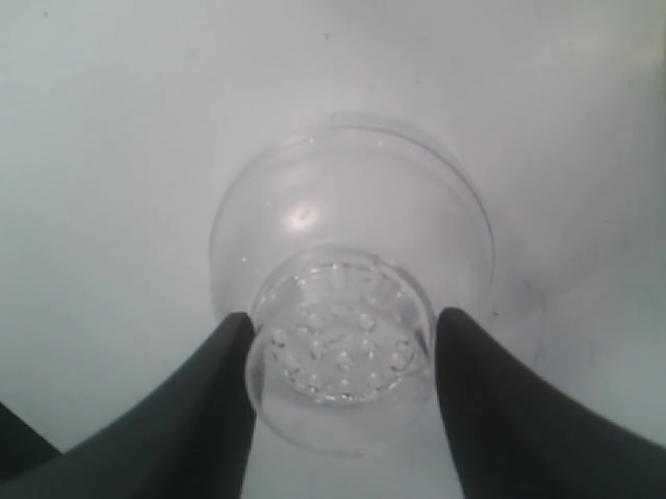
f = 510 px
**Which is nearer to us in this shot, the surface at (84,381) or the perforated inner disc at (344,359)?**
The perforated inner disc at (344,359).

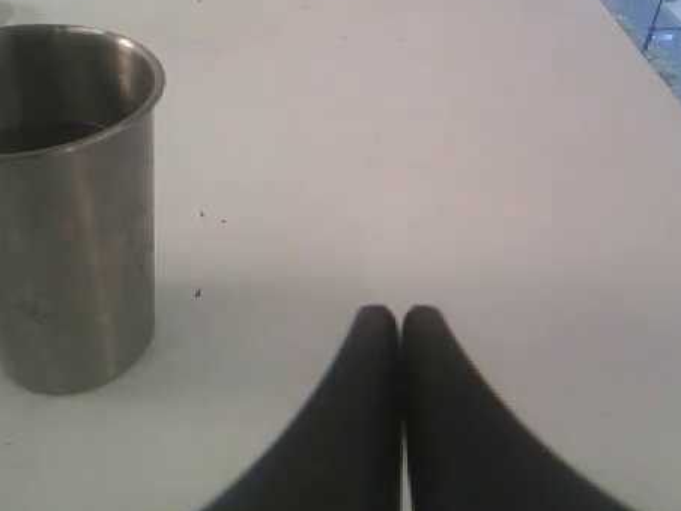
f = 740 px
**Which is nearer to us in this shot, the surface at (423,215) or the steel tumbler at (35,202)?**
The steel tumbler at (35,202).

